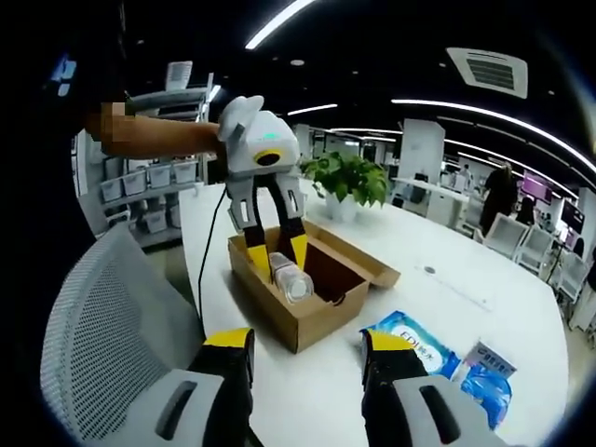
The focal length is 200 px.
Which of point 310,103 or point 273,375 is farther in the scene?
point 310,103

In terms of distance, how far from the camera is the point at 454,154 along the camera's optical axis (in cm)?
459.4

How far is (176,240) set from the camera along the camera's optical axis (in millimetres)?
2115

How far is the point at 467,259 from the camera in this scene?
596 mm

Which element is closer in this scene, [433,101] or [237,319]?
[237,319]

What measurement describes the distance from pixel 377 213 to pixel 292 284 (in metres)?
0.938

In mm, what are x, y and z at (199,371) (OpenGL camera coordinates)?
(-43, -53, -57)

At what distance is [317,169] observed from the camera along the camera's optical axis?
0.776 metres

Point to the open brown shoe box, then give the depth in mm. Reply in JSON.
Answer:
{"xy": [312, 312], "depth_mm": 251}

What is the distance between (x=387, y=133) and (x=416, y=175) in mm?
1829

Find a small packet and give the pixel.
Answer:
[489,357]

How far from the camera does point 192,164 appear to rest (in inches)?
74.21

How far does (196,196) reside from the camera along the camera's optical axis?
3.735ft

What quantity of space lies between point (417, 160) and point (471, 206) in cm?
307.2

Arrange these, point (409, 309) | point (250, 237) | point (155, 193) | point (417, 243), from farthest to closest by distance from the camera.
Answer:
point (155, 193)
point (417, 243)
point (409, 309)
point (250, 237)

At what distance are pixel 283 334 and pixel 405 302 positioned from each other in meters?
0.286

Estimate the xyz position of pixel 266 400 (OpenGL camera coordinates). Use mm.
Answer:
(-54, -221, -198)

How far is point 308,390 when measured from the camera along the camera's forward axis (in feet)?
0.719

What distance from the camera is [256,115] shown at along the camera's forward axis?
0.161 m

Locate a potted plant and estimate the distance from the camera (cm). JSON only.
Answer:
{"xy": [349, 177], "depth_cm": 72.7}
